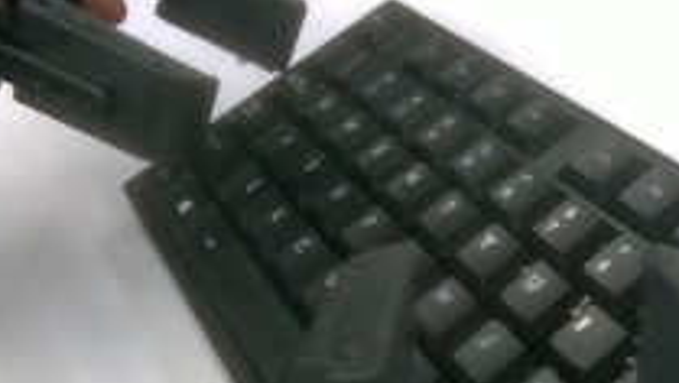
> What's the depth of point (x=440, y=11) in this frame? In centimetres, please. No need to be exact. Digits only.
31
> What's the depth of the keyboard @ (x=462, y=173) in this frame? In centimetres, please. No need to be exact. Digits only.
20
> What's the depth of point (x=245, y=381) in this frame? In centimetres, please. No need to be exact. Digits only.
19
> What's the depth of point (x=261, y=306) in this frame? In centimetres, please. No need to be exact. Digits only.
20
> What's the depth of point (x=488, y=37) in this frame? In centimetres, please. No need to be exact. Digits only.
28
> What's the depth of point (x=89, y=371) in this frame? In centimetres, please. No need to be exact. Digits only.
24
